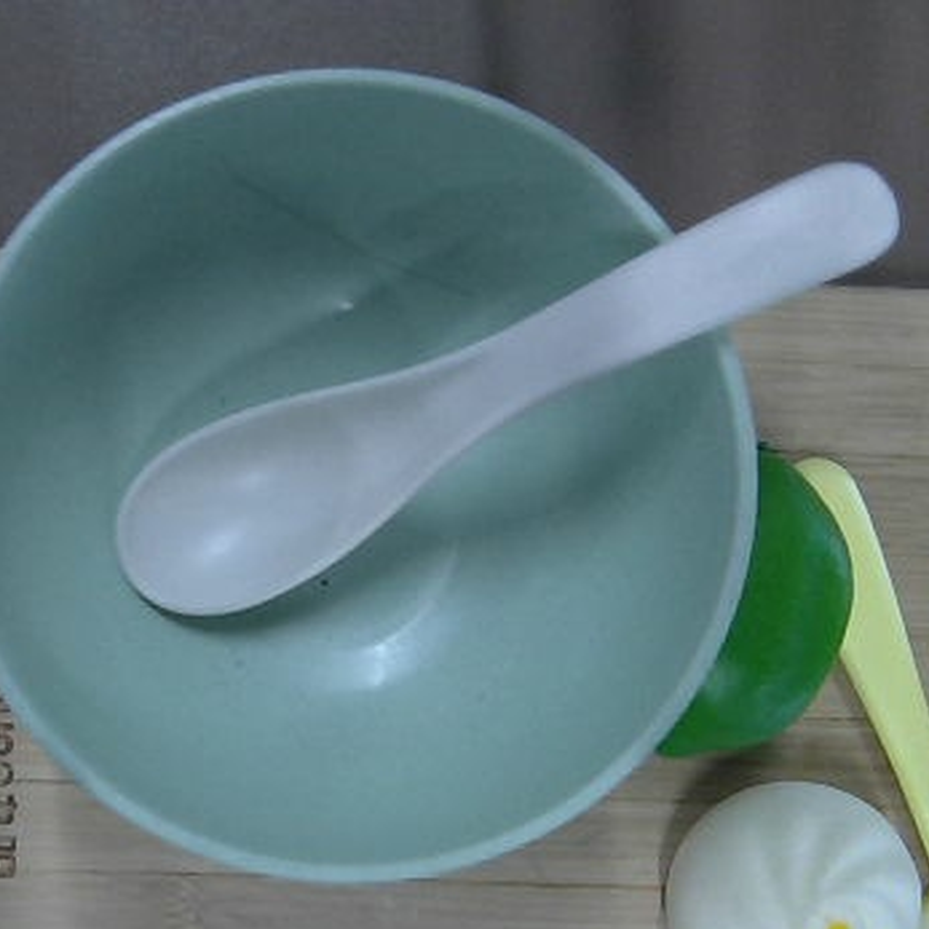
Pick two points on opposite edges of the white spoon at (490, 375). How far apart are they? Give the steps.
Real span ≈ 14.7 cm
Endpoints: (126, 572), (871, 171)
Span in the image = √((871 − 126)² + (572 − 171)²) = 846 px
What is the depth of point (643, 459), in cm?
22.9
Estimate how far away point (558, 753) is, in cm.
21.5
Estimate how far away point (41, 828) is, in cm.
30.8
